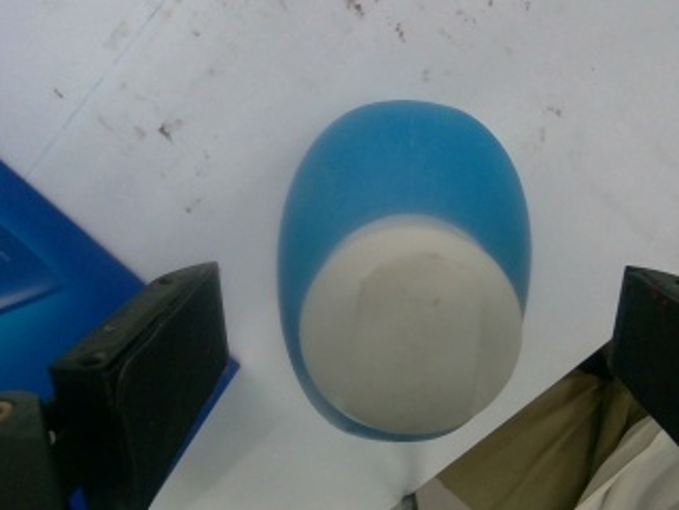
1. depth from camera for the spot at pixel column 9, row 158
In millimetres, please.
255
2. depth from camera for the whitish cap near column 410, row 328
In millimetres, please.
52
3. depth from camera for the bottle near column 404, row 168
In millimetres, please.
75
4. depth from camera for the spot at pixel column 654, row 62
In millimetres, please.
221
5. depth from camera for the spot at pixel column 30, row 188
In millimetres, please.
256
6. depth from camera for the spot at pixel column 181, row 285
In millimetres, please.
91
